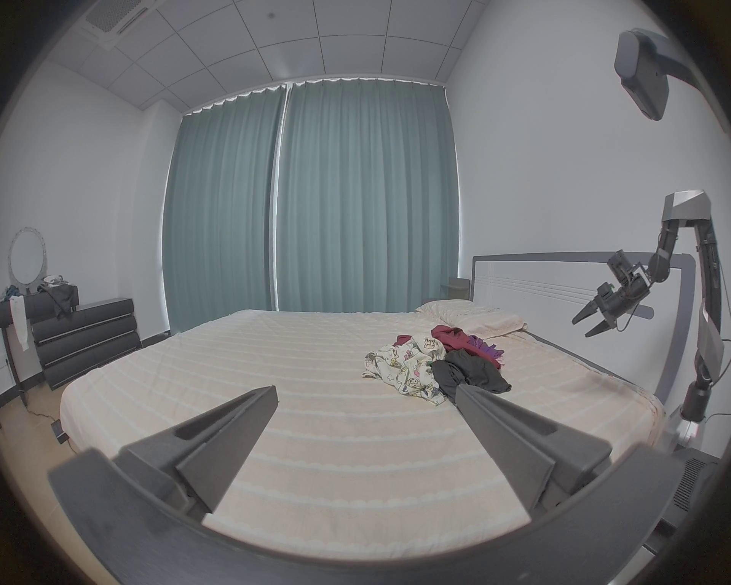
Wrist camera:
What's the as-the-crow-flies distance from pixel (443, 167) to pixel (336, 301) in metres? Digits only.
=> 1.72
How much further from the lens than pixel (243, 327) is pixel (192, 286) in metres? Digits only.
=> 0.66
Is pixel (443, 167) more than 3 m from where the picture was taken?
=> No.
Along the viewing direction, how far away is pixel (415, 182) in metres? Digits only.
=> 1.73
Is pixel (336, 301) more than 1.4 m from where the picture was taken?
=> Yes.
What's the camera's distance to pixel (436, 278) in metres? Digits only.
=> 1.90
Give me the depth of pixel (316, 119). [metres] Digits only.
=> 1.60
Please compute the straight-line distance between pixel (436, 278) and pixel (415, 182). [metres] Digits only.
=> 0.97
